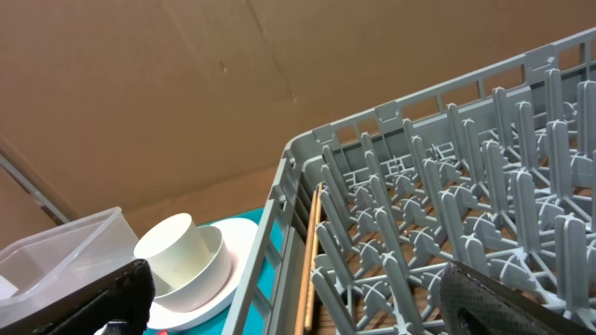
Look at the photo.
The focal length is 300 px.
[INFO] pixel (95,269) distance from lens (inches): 18
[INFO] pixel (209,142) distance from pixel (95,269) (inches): 13
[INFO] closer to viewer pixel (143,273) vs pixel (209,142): pixel (143,273)
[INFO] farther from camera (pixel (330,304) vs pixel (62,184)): pixel (62,184)
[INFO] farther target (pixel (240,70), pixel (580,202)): pixel (240,70)
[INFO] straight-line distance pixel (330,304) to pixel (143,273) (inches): 7
